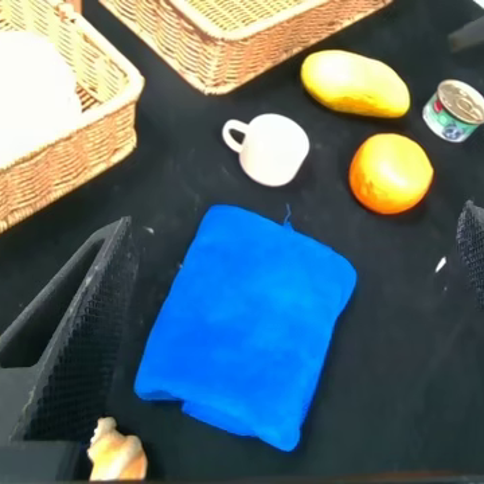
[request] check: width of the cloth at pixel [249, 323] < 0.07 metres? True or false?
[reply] false
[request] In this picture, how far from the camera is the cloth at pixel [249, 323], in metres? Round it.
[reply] 0.29 metres
